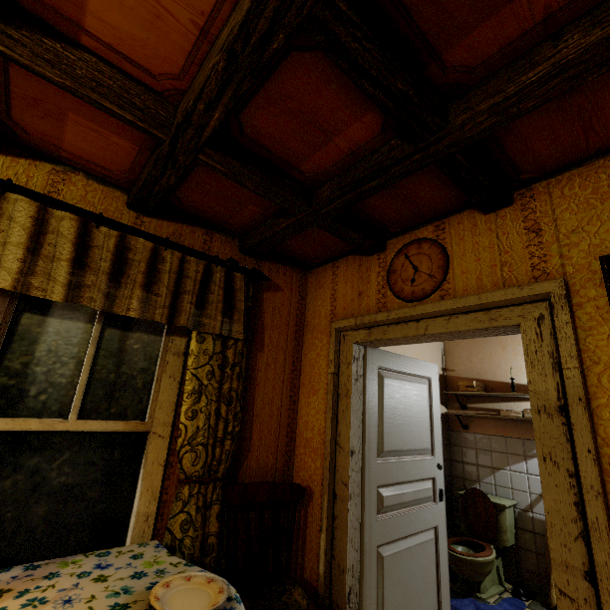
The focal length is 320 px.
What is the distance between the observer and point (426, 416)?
2876mm

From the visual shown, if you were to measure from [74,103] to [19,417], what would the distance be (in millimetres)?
1590

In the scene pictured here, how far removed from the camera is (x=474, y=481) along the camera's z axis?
395 centimetres

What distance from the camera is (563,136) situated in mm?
1492

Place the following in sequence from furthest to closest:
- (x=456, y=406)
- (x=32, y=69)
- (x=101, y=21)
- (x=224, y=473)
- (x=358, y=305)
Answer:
(x=456, y=406), (x=358, y=305), (x=224, y=473), (x=32, y=69), (x=101, y=21)

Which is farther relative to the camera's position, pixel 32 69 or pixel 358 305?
pixel 358 305

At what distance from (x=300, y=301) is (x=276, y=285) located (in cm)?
30

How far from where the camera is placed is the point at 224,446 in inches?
82.2

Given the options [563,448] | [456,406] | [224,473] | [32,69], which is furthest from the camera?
[456,406]

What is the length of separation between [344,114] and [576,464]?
1.81m

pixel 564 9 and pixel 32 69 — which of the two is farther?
pixel 32 69

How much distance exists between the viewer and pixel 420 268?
217 cm

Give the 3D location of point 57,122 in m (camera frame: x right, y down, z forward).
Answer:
(-1.27, -0.93, 1.60)

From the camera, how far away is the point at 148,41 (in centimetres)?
120

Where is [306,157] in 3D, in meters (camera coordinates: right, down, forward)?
(0.01, -0.80, 1.73)

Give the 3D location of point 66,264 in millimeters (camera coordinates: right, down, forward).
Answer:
(-1255, -212, 1654)

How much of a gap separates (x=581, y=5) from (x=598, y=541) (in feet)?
6.14

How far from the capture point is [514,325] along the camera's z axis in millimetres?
1662

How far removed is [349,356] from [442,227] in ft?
3.65

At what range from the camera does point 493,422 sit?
3.96 metres

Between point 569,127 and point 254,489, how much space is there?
104 inches

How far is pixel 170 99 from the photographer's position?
1435mm

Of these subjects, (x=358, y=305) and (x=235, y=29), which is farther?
(x=358, y=305)
